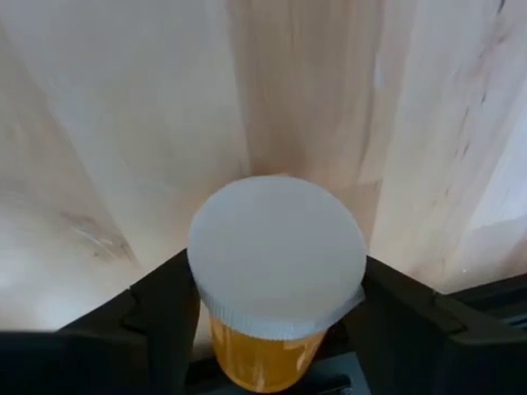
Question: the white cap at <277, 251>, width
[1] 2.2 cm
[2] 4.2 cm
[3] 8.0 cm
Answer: 2

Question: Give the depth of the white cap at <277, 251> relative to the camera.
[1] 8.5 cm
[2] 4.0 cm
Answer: 1

